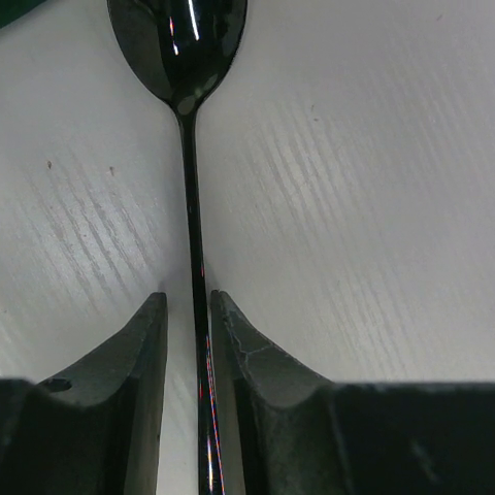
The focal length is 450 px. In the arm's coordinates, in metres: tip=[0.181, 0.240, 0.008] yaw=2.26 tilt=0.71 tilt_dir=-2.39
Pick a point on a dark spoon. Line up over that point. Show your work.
Dark spoon: at (177, 35)
Going straight down, the gripper lands at: (188, 296)
Error right in the picture ≈ -0.001 m
Error up in the picture ≈ 0.080 m
Picture right, in the arm's axes = (cos(yaw), sin(yaw)) = (cos(2.26), sin(2.26)) = (-0.636, 0.772)
Picture up, in the arm's axes = (-sin(yaw), cos(yaw)) = (-0.772, -0.636)
Move = error right × picture right + error up × picture up = -0.001 × (-0.636, 0.772) + 0.080 × (-0.772, -0.636) = (-0.061, -0.052) m
Goal = tip + move = (0.181, 0.240) + (-0.061, -0.052) = (0.120, 0.188) m
Distance to move = √((-0.061)² + (-0.052)²) = 0.080 m
Lined up already (within 0.02 m)? 0.080 ≥ 0.02, so no
